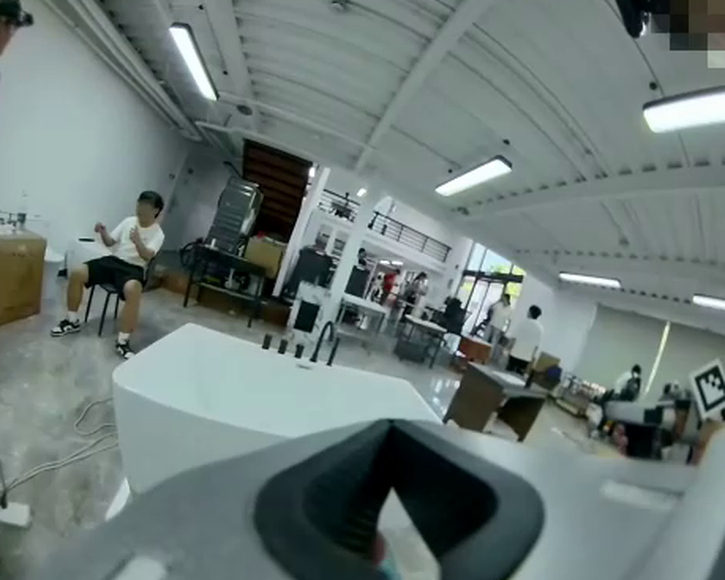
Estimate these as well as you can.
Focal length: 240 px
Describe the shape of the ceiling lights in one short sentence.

The ceiling lights are long, narrow rectangles.

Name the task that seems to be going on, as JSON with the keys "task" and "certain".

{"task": "working at or cleaning a white bathtub with a gripper", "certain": false}

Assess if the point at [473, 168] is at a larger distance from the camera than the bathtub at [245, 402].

yes

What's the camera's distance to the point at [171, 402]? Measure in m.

0.75 m

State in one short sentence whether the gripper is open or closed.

The gripper's tips look closed together, with a gap between the fingers nearer the camera.

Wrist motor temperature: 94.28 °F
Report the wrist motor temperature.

94.28 °F

